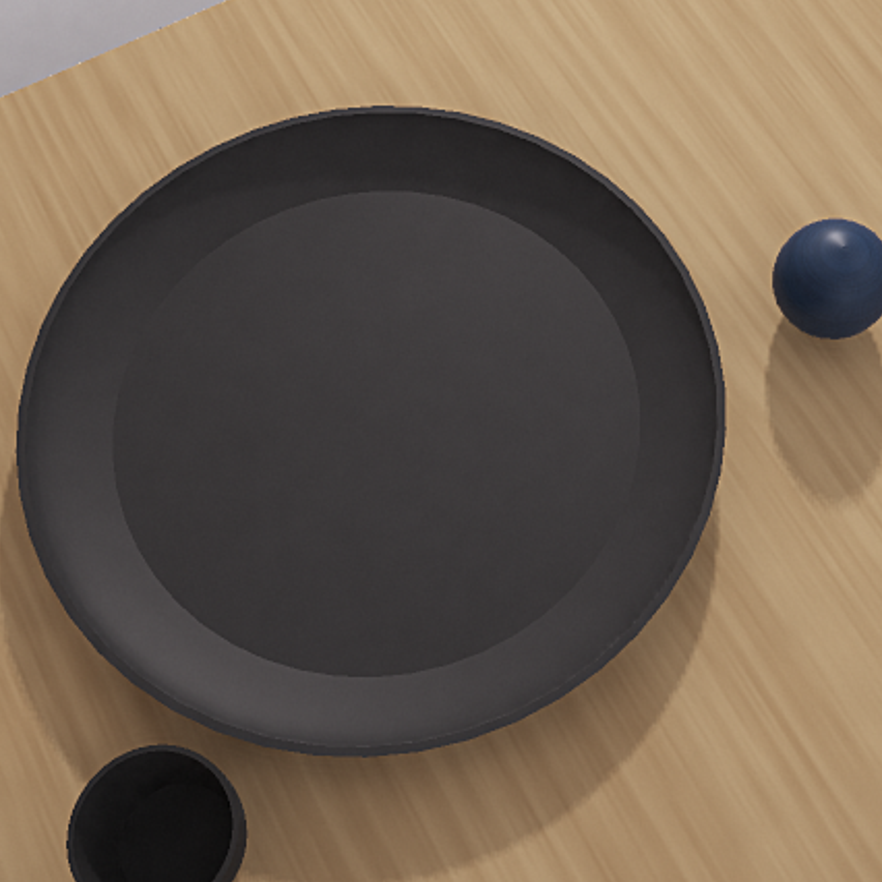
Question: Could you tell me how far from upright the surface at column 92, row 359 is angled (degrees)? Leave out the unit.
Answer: 66

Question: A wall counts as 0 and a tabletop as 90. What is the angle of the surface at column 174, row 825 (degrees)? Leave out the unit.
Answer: 90

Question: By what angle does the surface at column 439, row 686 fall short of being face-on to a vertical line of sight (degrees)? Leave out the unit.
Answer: 22

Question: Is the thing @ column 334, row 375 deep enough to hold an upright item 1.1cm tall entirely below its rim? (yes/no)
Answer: yes

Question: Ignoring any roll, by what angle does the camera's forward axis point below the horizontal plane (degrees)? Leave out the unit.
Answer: 67

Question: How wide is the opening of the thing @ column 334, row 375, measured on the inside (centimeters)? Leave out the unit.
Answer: 23.7

